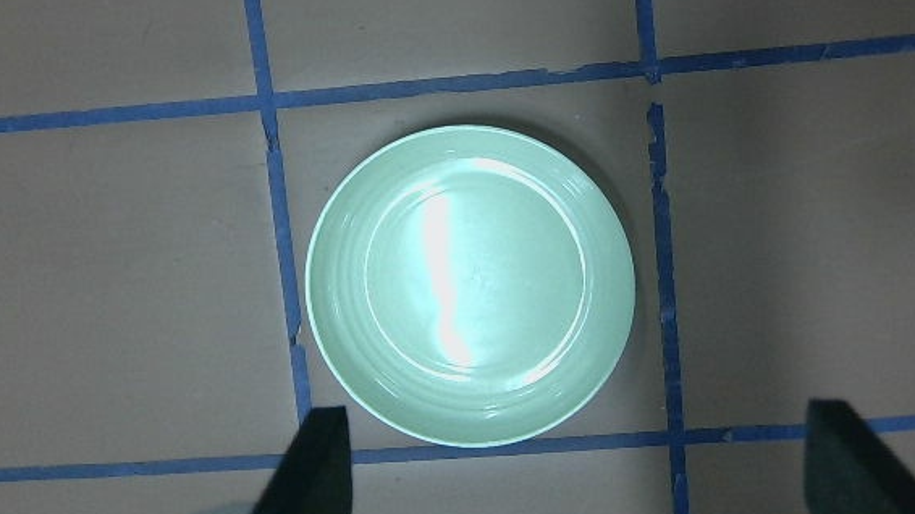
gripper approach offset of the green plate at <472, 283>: 31.9 centimetres
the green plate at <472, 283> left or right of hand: Left
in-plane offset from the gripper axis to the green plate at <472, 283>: 3.9 centimetres to the left, then 6.1 centimetres down
